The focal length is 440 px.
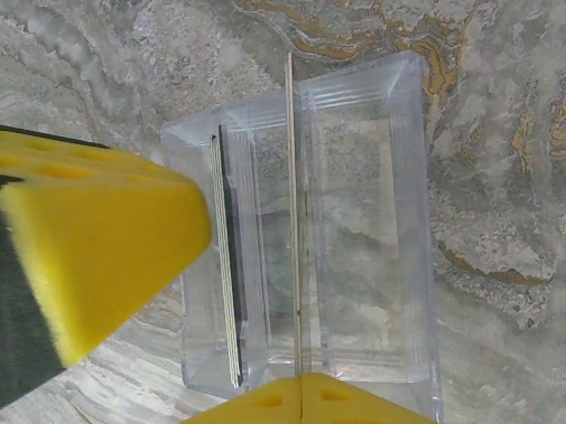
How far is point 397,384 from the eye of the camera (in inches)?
6.96

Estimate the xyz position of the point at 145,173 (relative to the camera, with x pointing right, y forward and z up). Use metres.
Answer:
(-0.030, 0.096, 0.008)

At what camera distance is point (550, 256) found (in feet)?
0.49

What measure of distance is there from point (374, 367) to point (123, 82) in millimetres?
193

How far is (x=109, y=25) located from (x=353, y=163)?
16.0 cm

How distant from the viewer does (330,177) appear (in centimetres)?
18.8

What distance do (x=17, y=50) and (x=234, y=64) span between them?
0.535 feet

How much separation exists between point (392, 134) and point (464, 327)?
0.263 feet

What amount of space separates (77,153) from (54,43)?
0.20m

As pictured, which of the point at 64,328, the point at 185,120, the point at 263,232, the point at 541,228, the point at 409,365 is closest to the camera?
the point at 64,328

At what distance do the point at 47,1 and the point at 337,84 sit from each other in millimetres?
194

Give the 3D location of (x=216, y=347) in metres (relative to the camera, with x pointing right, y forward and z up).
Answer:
(-0.033, 0.218, -0.068)

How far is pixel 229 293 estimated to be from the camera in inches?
8.16

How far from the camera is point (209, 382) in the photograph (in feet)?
0.72

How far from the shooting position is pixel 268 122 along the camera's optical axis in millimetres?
200

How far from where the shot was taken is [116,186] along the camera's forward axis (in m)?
0.08

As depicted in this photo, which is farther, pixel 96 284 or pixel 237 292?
pixel 237 292

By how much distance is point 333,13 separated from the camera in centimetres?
18.6

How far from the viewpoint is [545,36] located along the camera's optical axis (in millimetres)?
151

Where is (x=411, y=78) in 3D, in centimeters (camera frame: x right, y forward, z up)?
(5.0, 17.1, 5.2)

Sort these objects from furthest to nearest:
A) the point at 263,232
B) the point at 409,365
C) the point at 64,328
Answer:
the point at 263,232 > the point at 409,365 > the point at 64,328

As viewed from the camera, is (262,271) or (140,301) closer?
(140,301)
